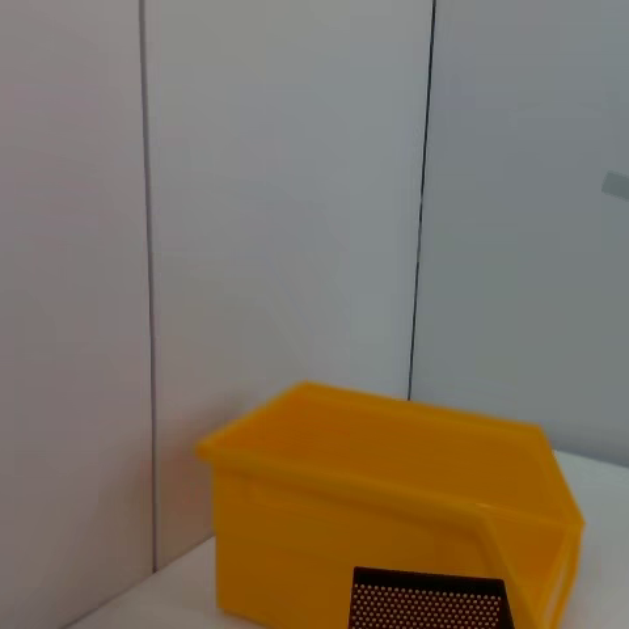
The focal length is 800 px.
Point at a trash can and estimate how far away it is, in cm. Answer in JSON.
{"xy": [389, 490], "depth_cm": 43.8}
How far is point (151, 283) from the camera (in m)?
0.503
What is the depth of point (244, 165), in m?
0.554
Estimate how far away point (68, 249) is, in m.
0.442
